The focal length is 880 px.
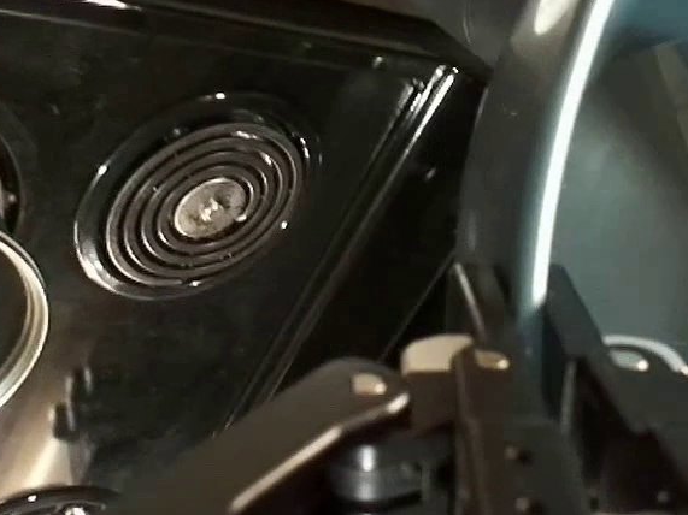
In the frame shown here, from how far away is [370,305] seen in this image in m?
0.817

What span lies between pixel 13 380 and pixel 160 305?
0.611 ft

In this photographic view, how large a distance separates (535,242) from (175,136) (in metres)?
0.439

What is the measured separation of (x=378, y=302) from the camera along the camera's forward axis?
0.821m

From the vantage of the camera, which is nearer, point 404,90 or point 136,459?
point 404,90

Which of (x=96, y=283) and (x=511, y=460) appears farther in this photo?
(x=96, y=283)

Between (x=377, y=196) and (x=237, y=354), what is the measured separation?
18.7 centimetres

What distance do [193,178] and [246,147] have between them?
0.041 metres

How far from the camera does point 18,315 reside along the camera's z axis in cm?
47.6

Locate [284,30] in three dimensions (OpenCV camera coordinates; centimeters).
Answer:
(-3.7, -14.5, 55.9)

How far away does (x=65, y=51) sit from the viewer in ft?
1.566

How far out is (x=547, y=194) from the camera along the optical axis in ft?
0.485

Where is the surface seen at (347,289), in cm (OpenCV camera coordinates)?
(0.3, 2.8, 77.8)

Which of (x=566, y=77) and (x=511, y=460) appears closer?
(x=511, y=460)

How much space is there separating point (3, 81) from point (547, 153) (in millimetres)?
395

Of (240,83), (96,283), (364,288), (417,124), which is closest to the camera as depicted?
(240,83)

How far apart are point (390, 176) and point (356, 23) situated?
0.443ft

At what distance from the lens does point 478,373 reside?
4.66 inches

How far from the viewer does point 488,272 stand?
0.156 m

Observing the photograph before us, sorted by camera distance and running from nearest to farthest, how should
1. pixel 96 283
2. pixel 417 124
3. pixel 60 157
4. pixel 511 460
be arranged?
pixel 511 460 < pixel 60 157 < pixel 96 283 < pixel 417 124

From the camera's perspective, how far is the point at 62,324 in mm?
627

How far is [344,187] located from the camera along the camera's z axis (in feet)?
2.246

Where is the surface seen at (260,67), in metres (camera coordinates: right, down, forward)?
(-0.053, -0.121, 0.562)
